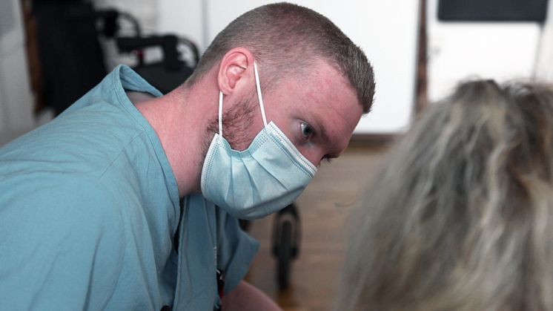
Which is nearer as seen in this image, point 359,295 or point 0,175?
point 359,295

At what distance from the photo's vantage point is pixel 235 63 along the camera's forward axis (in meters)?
1.06

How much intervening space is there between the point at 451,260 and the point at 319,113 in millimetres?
600

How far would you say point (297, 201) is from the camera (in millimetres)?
3260

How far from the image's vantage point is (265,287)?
2.43 metres

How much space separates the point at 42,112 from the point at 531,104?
3621 millimetres

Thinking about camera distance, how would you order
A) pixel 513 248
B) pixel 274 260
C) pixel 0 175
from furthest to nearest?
pixel 274 260, pixel 0 175, pixel 513 248

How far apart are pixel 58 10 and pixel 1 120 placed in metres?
0.73

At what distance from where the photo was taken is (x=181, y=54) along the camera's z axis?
2.57 meters

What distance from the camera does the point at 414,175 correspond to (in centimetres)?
52

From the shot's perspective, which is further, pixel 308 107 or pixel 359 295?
pixel 308 107

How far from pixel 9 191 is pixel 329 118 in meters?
0.52

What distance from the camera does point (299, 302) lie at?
7.66 feet

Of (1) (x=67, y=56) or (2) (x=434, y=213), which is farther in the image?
(1) (x=67, y=56)

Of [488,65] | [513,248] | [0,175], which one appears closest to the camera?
[513,248]

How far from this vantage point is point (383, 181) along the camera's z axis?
54 cm

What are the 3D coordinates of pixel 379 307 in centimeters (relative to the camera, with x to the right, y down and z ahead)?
(9, 13, 52)

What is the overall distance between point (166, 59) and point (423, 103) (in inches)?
61.9

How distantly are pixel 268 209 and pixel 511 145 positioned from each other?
667 mm

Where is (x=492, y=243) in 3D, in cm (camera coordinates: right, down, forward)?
(16, 7, 47)

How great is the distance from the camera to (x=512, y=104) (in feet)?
1.67

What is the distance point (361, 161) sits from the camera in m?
3.91

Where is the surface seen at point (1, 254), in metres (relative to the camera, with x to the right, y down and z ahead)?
(-0.33, 0.12, 0.76)
